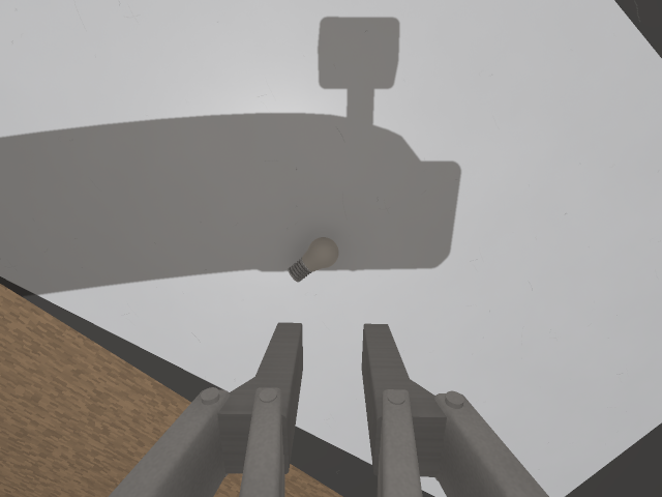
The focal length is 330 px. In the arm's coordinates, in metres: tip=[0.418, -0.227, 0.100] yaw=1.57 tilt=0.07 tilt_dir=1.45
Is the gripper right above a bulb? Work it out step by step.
Bulb: pixel (314, 258)
Where the gripper would land: (324, 265)
Error right in the image ≈ -0.006 m
Error up in the image ≈ 0.005 m
Image right, in the arm's axes = (cos(yaw), sin(yaw)) = (cos(1.57), sin(1.57)) = (0.001, 1.000)
Image up, in the arm's axes = (-sin(yaw), cos(yaw)) = (-1.000, 0.001)
Move = error right × image right + error up × image up = -0.006 × (0.001, 1.000) + 0.005 × (-1.000, 0.001) = (-0.005, -0.006) m
Goal = tip + move = (0.418, -0.227) + (-0.005, -0.006) = (0.413, -0.233) m
Length of the move = √((-0.005)² + (-0.006)²) = 0.008 m
Lined up (within 0.02 m)? 0.008 < 0.02, so yes
